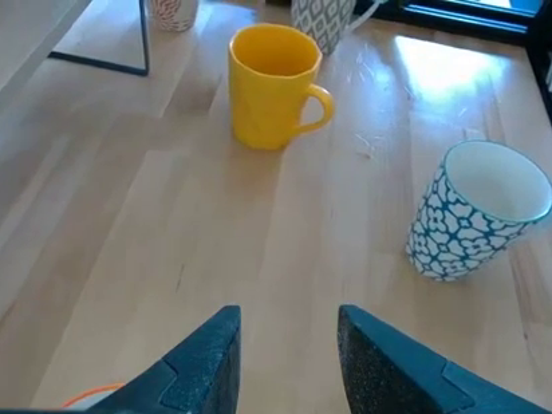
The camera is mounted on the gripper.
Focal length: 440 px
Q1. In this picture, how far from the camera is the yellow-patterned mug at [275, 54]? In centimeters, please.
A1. 46 cm.

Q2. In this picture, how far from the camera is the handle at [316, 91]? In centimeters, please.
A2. 43 cm.

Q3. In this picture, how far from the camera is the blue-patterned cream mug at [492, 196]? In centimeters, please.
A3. 36 cm.

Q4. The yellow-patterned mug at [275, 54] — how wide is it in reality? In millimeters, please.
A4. 87 mm.

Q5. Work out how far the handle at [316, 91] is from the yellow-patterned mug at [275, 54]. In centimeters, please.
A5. 7 cm.

